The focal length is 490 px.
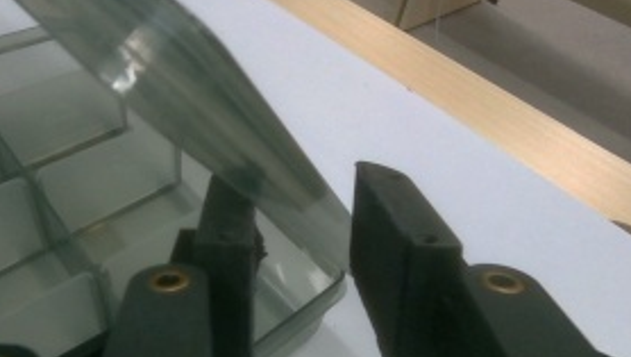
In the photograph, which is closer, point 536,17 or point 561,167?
point 561,167

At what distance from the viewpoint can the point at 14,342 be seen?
0.14 m

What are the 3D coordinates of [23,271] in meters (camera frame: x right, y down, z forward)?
(-0.115, 0.037, 0.182)

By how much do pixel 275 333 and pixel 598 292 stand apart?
169 millimetres

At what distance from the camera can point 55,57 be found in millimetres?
244

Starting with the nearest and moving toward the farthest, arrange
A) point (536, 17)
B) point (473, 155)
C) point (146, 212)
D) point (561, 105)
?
point (146, 212) < point (473, 155) < point (561, 105) < point (536, 17)

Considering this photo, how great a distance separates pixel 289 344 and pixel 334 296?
0.04 m

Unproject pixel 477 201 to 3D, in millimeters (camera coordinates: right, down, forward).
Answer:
(83, 12, 267)

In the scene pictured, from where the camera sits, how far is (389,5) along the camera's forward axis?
2.08m

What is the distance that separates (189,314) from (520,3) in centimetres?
252.7

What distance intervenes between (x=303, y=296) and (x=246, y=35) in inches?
8.18

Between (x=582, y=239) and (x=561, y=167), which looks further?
(x=561, y=167)

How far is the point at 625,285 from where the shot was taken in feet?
0.81

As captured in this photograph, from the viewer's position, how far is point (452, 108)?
0.36 meters

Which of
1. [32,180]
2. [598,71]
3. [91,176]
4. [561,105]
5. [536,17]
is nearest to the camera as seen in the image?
[32,180]

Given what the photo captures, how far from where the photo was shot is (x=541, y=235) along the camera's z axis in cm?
25.9

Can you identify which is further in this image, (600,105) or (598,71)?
(598,71)

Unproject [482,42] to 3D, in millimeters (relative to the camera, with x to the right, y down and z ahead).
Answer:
(624, -519, 1944)

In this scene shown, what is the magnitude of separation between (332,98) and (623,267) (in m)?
0.17

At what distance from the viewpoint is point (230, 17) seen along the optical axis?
1.161 ft

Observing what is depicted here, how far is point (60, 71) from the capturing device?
0.822 feet

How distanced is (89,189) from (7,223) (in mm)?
33

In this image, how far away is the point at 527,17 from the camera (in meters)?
2.19
